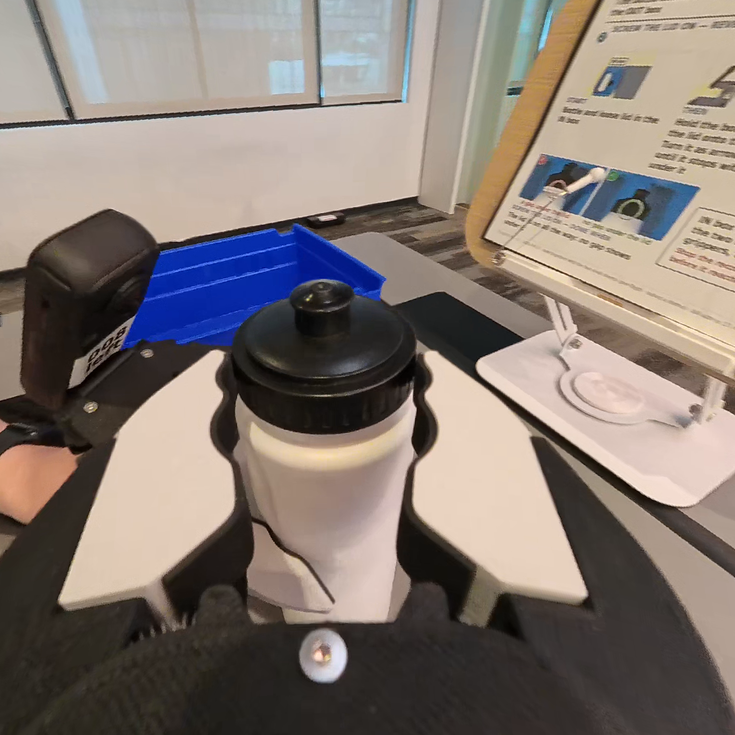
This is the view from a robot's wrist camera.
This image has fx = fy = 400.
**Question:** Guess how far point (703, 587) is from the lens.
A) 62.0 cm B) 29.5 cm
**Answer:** B

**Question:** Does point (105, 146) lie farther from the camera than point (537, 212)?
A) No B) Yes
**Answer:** B

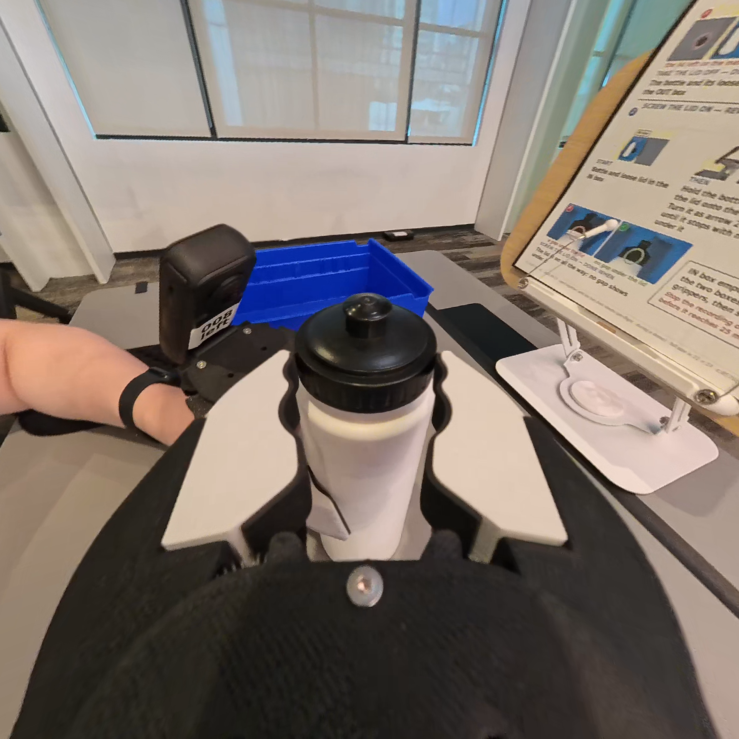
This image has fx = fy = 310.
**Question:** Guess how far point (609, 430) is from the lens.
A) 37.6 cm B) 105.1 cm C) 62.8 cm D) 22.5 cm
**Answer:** A

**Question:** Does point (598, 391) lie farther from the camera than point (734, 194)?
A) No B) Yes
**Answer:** B

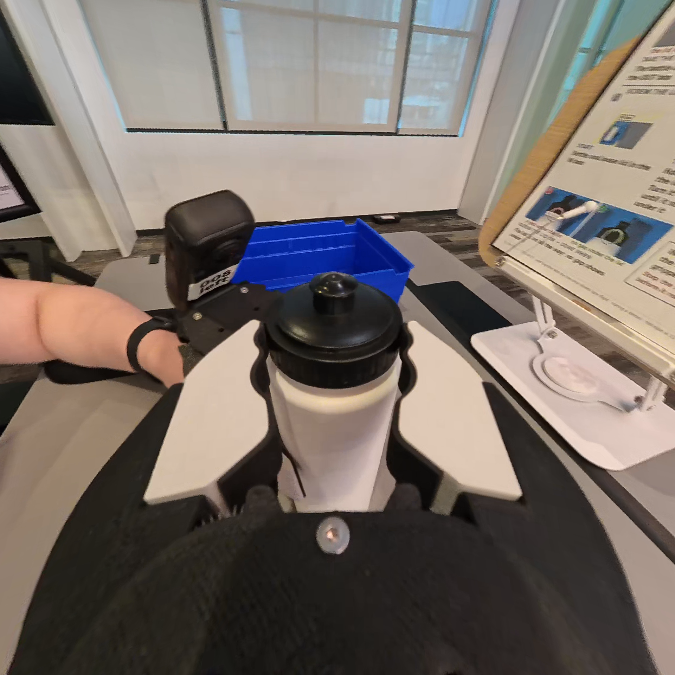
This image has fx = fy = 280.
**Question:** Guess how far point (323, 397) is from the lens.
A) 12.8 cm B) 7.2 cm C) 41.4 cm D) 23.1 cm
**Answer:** A

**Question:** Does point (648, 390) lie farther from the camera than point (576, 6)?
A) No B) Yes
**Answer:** A

